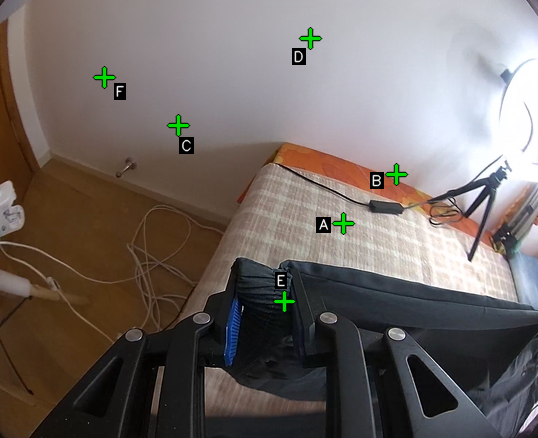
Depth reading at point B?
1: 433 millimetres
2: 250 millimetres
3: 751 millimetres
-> 1
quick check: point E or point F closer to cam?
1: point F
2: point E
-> 2
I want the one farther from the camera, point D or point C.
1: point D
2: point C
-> 2
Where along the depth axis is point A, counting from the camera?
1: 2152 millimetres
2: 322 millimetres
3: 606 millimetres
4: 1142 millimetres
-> 2
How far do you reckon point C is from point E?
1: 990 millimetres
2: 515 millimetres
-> 2
